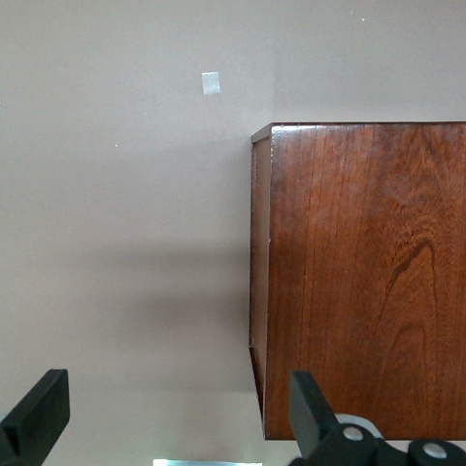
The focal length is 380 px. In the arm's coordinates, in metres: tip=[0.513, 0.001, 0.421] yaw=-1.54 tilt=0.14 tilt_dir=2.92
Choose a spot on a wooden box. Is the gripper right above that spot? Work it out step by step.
Wooden box: at (381, 220)
Spot straight below the gripper: (206, 215)
Offset right in the image ≈ 0.178 m
Offset up in the image ≈ 0.028 m
Image right, in the arm's axes = (cos(yaw), sin(yaw)) = (cos(-1.54), sin(-1.54)) = (0.031, -1.000)
Image up, in the arm's axes = (-sin(yaw), cos(yaw)) = (1.000, 0.031)
Move = offset right * image right + offset up * image up = 0.178 * (0.031, -1.000) + 0.028 * (1.000, 0.031) = (0.034, -0.177) m
Goal = tip + move = (0.513, 0.001) + (0.034, -0.177) = (0.547, -0.176) m
Distance to move = sqrt(0.034^2 + (-0.177)^2) = 0.180 m
Lined up (within 0.02 m)? 0.180 >= 0.02, so no
